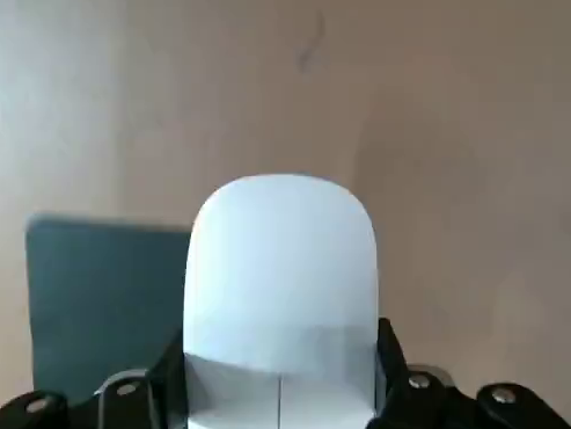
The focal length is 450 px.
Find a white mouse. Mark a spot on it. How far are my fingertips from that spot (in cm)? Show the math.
Where the fingertips would meet: at (288, 335), depth ≈ 15.6 cm
White mouse: at (282, 308), depth ≈ 12.9 cm
Forward = object depth - fingertip depth = 12.9 - 15.6 = -2.7 cm
Right of the fingertips ≈ 0.0 cm
Down from the fingertips ≈ -1.7 cm
Total distance = √(forward² + right² + down²) = √((-2.7)² + 0.0² + (-1.7)²) = 3.2 cm
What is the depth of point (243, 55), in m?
0.183
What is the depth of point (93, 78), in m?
0.192
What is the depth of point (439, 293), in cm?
19.3
